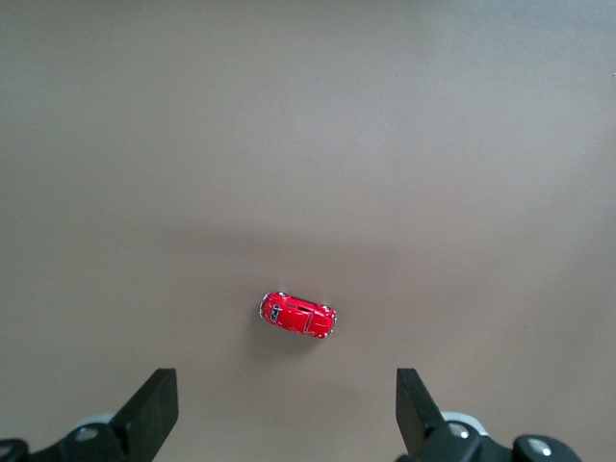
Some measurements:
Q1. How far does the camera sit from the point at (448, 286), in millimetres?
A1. Looks like 556 millimetres.

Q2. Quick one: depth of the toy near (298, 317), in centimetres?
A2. I'd estimate 52.4 centimetres.

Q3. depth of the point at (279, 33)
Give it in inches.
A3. The depth is 19.6 inches.

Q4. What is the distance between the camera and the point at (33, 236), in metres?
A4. Depth: 0.541 metres.

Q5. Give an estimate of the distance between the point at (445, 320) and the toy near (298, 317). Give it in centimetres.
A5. ~22.5 centimetres

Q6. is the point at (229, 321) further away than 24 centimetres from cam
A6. Yes

